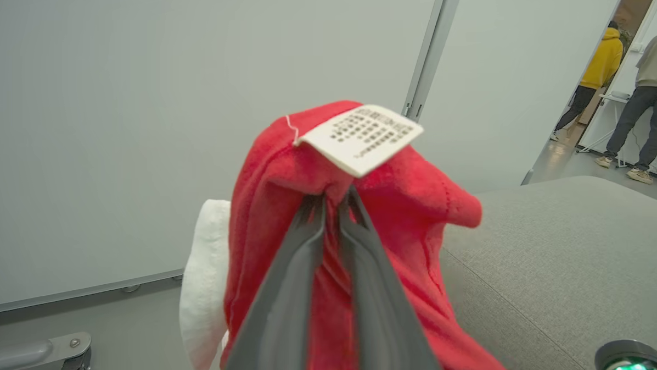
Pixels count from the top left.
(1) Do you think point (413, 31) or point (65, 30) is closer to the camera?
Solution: Point (65, 30).
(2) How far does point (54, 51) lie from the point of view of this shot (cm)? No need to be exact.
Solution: 33 centimeters or so.
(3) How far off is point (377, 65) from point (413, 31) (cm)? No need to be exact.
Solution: roughly 12 centimeters
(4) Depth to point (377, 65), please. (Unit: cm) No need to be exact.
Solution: About 61 centimeters.
